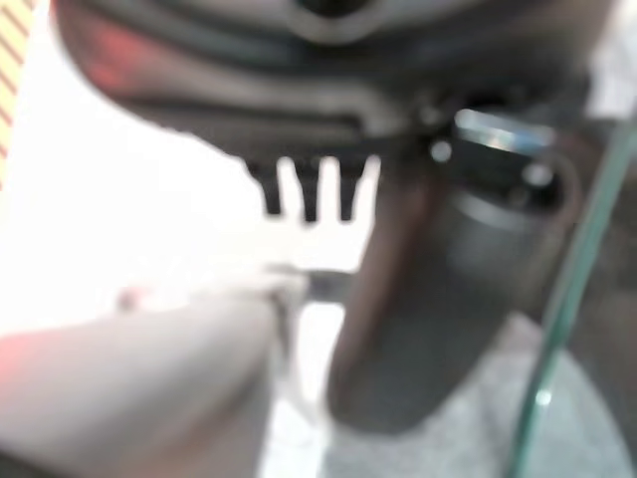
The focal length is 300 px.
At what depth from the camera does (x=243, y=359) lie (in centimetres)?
10.8

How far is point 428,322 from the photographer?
6.0cm

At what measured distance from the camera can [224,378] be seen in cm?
10.0

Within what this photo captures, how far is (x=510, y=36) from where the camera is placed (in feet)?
0.132

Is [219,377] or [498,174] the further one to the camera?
[219,377]

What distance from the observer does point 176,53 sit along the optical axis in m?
0.040

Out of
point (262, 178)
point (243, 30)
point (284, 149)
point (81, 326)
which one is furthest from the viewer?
point (262, 178)

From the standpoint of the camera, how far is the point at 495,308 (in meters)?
0.051

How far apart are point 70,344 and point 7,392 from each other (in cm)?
2.0

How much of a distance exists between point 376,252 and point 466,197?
0.83 inches

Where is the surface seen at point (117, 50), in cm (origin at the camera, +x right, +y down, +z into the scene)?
(-2.8, -2.6, 3.9)

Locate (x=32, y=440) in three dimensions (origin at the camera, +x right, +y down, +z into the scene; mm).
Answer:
(-61, 38, 60)

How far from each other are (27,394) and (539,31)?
0.390 ft

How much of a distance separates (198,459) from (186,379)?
0.071ft

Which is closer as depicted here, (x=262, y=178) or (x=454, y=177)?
(x=454, y=177)

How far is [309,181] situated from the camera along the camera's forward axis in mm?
144

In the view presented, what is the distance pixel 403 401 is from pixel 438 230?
3.5cm

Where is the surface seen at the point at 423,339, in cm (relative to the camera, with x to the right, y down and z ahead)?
(1.8, 1.8, 6.1)

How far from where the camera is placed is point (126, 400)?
7.8 centimetres

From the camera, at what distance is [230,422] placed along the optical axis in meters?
0.096

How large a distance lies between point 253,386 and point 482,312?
86mm

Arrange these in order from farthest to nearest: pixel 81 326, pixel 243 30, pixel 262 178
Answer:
pixel 262 178
pixel 81 326
pixel 243 30

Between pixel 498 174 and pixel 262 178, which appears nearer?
pixel 498 174
